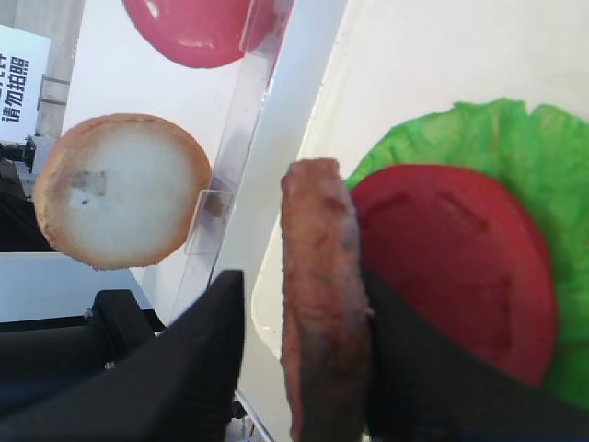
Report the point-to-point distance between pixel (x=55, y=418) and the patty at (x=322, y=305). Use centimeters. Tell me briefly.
approx 5.1 centimeters
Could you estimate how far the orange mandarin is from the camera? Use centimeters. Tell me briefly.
I don't see the orange mandarin anywhere in the frame.
